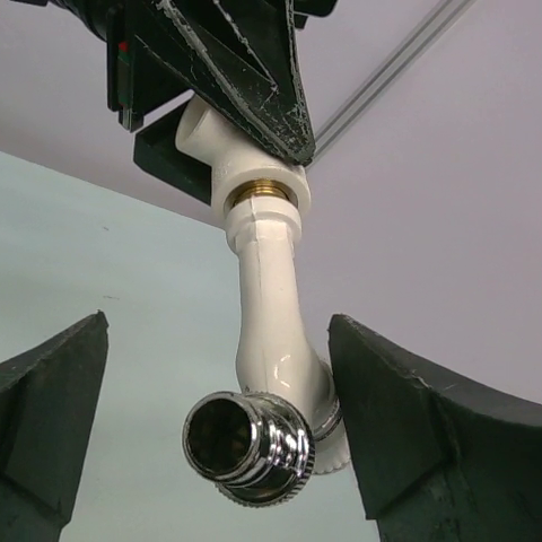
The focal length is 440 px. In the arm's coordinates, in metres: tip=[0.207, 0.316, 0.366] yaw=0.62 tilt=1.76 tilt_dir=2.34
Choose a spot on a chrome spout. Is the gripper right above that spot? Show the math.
Chrome spout: pixel (250, 446)
Spot straight below the gripper: (217, 323)
Error right in the picture ≈ -0.006 m (measured parallel to the ground, though from here the point appears right of the landing spot)
Error up in the picture ≈ -0.057 m
Picture right, in the arm's axes = (cos(yaw), sin(yaw)) = (cos(0.62), sin(0.62)) = (0.814, 0.581)
Picture up, in the arm's axes = (-sin(yaw), cos(yaw)) = (-0.581, 0.814)
Move = error right * picture right + error up * picture up = -0.006 * (0.814, 0.581) + (-0.057) * (-0.581, 0.814) = (0.028, -0.050) m
New position = tip + move = (0.207, 0.316) + (0.028, -0.050) = (0.235, 0.266) m
Distance to move = sqrt(0.028^2 + (-0.050)^2) = 0.057 m
Lined up (within 0.02 m)? 0.057 >= 0.02, so no
